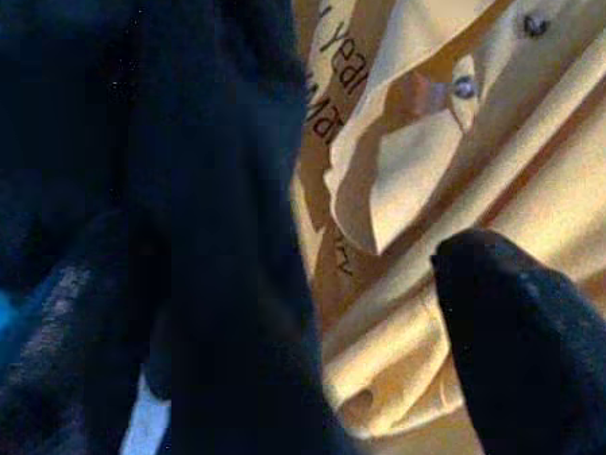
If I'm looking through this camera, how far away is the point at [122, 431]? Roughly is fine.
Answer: 3 inches
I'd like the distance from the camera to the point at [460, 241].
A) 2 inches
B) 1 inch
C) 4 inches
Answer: C) 4 inches
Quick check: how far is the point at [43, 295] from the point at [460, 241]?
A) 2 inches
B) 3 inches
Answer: B) 3 inches
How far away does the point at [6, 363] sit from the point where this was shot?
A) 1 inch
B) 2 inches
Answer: B) 2 inches
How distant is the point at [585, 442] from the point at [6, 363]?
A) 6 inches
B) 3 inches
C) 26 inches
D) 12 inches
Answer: B) 3 inches
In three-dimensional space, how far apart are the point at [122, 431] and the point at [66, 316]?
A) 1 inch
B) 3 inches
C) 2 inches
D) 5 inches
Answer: A) 1 inch
